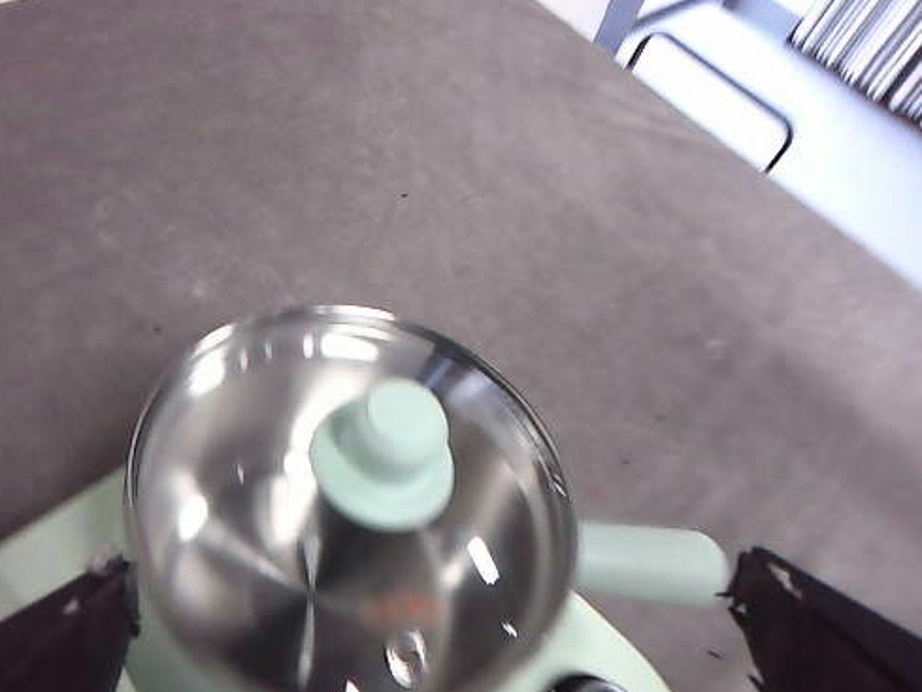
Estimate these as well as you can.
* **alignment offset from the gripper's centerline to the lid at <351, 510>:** left: 2.8 cm, down: 6.4 cm
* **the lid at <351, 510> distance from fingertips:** 15.0 cm
